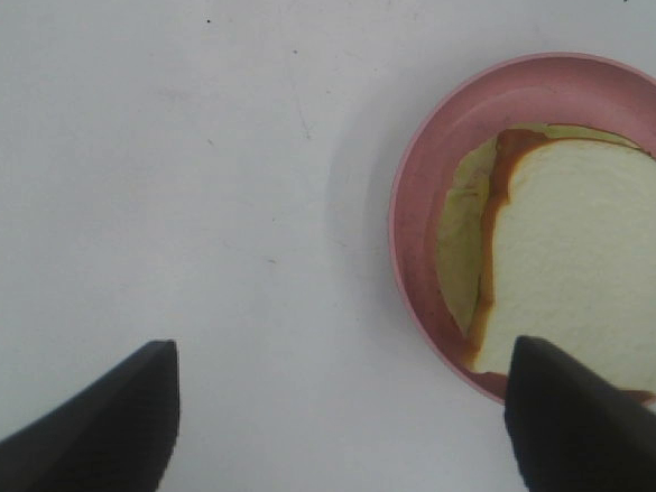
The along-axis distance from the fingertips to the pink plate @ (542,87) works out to 25 cm.
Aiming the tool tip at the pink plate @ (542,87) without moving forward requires 13 cm right and 3 cm up.
